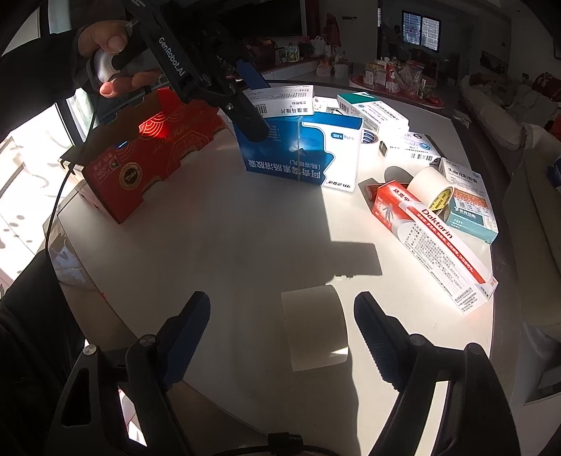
Work out how far the spot at (113, 334) is from the camera's viewpoint.
[A] 5.6 in [B] 9.5 in [C] 3.3 in [D] 16.0 in
Answer: [A] 5.6 in
What is the distance between the camera and the spot at (129, 275)?
[A] 5.1 in [B] 7.2 in
Answer: [B] 7.2 in
Can you see whether the spot at (298, 98) or the spot at (190, 217) is farther from the camera?
[A] the spot at (190, 217) [B] the spot at (298, 98)
Answer: [A] the spot at (190, 217)
Camera distance of the spot at (335, 118)?
[A] 7.2 in [B] 12.8 in
Answer: [A] 7.2 in
camera to the spot at (105, 173) distance pls
[A] 1.6 in [B] 16.4 in [C] 3.5 in [D] 7.5 in
Answer: [D] 7.5 in
Give the depth of the spot at (356, 213) relative to the camera.
[A] 8.2 in [B] 35.9 in [C] 17.2 in [D] 74.9 in
Answer: [A] 8.2 in
How distant is the spot at (298, 98) from the spot at (356, 213)?
[A] 4.8 in [B] 1.2 in [C] 2.4 in
Answer: [A] 4.8 in
